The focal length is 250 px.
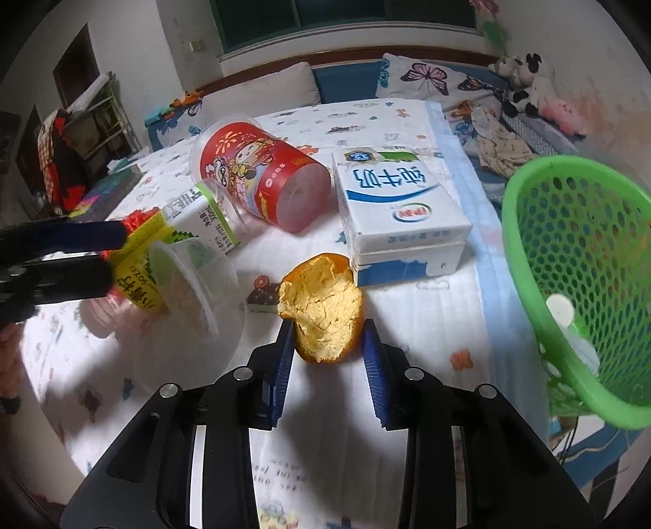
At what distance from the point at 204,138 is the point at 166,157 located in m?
0.438

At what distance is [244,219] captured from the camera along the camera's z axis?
8.70 inches

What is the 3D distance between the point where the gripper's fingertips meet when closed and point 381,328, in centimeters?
2.8

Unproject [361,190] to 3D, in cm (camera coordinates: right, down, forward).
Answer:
(1.9, -4.1, 13.9)

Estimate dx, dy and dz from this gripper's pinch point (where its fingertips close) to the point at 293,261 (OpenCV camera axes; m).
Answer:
(-0.025, -0.037, 0.047)

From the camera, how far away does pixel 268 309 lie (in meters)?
0.153

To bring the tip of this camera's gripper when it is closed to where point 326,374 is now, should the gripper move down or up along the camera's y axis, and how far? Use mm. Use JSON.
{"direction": "down", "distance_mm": 21}

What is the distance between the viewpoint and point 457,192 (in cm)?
19.4

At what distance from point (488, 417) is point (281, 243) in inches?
6.82

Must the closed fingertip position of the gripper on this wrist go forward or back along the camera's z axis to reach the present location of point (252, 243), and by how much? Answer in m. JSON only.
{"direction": "forward", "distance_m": 0.068}

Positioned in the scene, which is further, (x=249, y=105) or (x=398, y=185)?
(x=249, y=105)

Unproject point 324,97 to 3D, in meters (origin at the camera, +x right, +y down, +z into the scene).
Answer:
(-0.017, -0.801, 1.032)

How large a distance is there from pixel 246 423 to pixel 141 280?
14.1 cm

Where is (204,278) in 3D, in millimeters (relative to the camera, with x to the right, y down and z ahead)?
(-62, 8, 117)

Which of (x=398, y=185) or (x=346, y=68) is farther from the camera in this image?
(x=346, y=68)

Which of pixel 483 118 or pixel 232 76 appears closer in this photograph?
pixel 483 118

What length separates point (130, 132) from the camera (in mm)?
1345

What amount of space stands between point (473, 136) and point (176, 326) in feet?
3.507

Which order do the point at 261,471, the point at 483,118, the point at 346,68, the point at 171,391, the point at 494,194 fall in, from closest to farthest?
the point at 171,391
the point at 261,471
the point at 494,194
the point at 483,118
the point at 346,68

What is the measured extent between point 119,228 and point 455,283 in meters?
0.212

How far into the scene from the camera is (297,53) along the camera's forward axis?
136.8cm

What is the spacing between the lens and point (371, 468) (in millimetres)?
84

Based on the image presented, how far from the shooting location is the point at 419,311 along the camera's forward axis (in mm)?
133

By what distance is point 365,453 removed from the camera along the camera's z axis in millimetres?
90

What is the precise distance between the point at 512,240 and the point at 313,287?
0.133 m

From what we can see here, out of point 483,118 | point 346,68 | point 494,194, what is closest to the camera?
point 494,194

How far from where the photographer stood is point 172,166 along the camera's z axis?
1.353 ft
